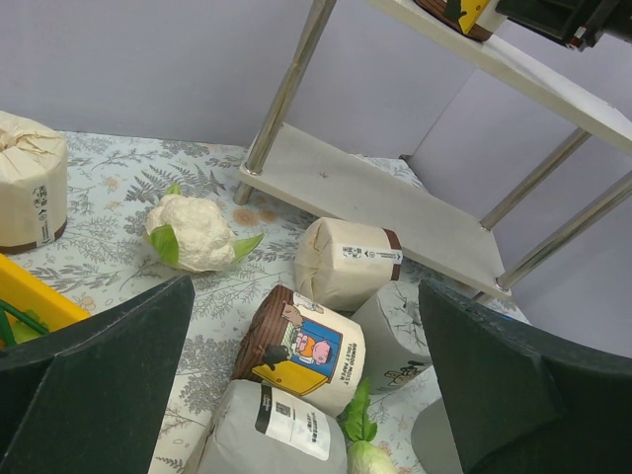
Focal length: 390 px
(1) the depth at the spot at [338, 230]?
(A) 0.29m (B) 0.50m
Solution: B
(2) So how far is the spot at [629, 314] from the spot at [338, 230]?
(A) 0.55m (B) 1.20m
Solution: A
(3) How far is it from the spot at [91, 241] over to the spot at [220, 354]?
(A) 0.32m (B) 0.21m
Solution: B
